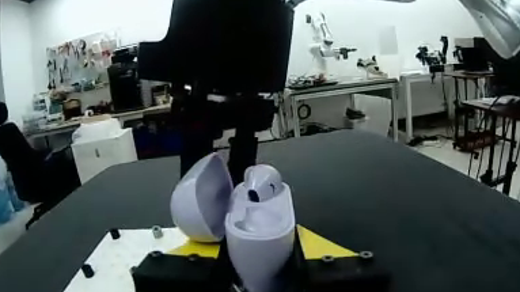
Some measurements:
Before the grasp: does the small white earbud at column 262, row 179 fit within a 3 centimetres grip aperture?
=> yep
